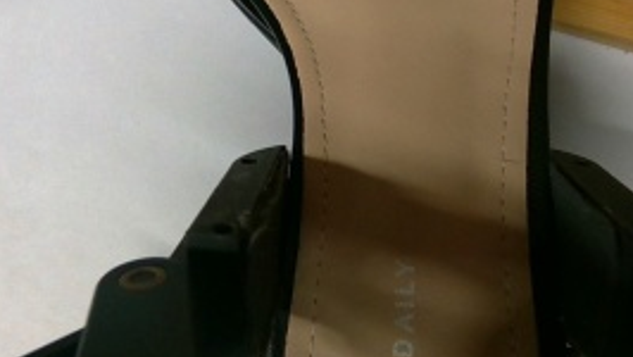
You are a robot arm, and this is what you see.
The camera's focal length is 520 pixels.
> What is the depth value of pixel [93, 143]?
Approximately 16.0 cm
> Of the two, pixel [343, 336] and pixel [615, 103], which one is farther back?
Pixel [615, 103]
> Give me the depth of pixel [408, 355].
Approximately 8.1 cm
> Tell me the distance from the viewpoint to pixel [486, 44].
Approximately 8.4 cm
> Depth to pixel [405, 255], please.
Approximately 8.3 cm
